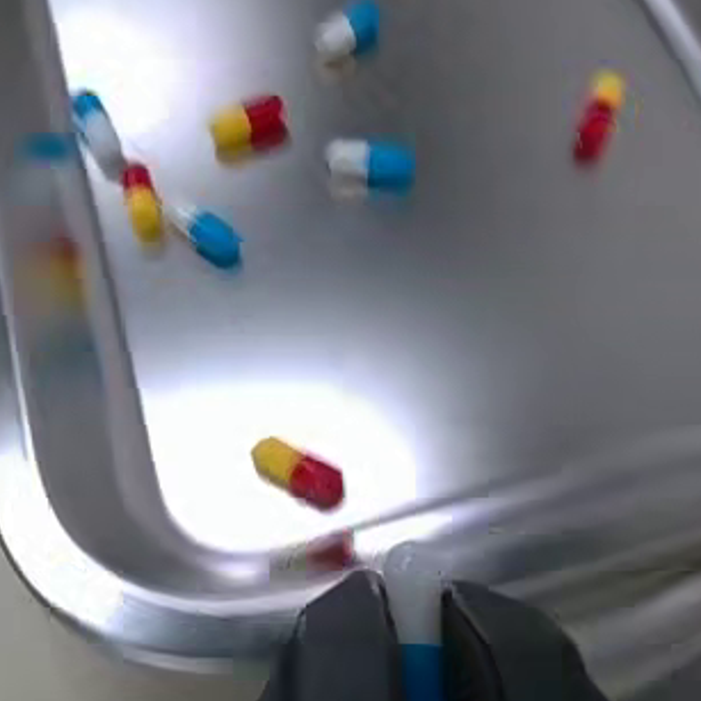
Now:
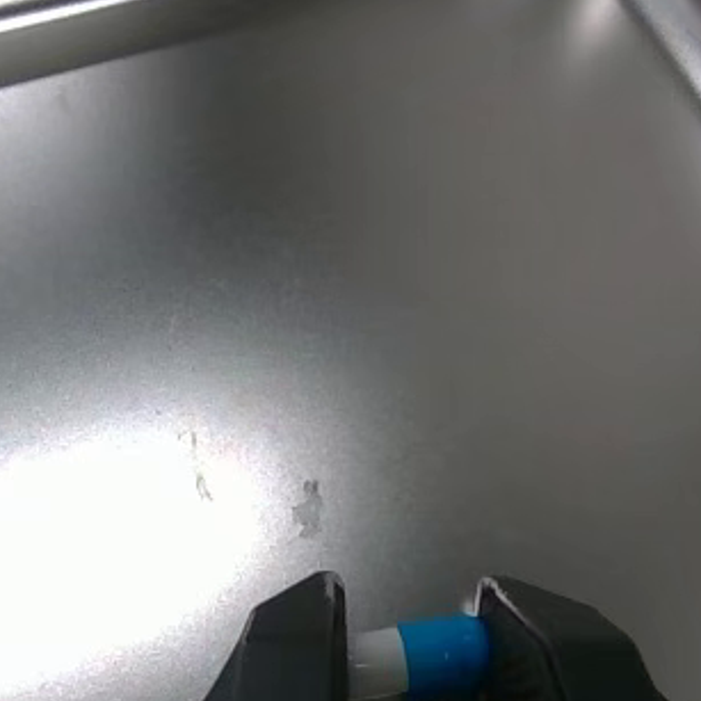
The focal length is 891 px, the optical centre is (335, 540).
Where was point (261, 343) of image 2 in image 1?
out of view
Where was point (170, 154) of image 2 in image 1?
out of view
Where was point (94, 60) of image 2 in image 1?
out of view
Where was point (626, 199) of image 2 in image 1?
out of view
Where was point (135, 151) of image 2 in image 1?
out of view
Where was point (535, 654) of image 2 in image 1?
on the gripper
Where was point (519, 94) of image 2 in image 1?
out of view
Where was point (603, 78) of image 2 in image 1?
out of view
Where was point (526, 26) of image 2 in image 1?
out of view
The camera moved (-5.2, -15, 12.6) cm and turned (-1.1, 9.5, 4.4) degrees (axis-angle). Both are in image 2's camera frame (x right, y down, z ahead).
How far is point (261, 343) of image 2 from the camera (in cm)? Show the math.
Same point in image 1: out of view, so can't triangulate
Estimated depth ≈ 11.8 cm
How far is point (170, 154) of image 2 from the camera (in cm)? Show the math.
Same point in image 1: out of view, so can't triangulate
Estimated depth ≈ 12.8 cm
